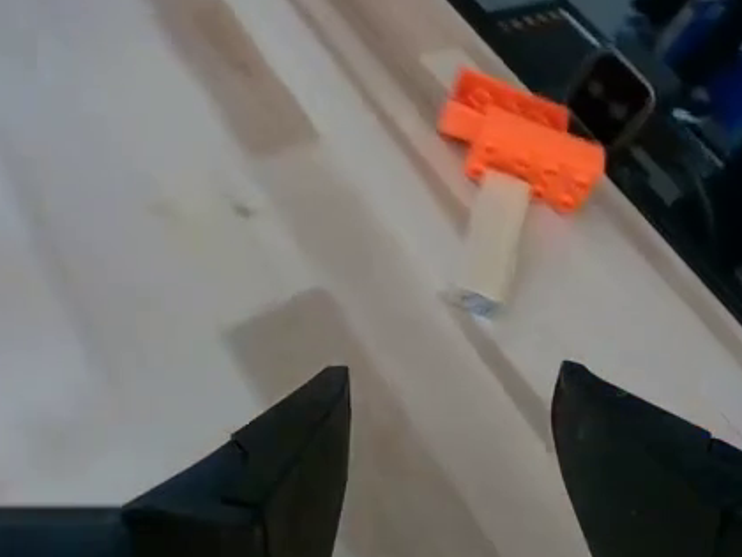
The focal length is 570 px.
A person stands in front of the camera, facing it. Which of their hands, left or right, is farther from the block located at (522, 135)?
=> right
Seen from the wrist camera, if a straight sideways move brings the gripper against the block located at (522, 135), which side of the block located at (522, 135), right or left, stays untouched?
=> right
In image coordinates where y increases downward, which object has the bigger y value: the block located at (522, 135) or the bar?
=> the bar
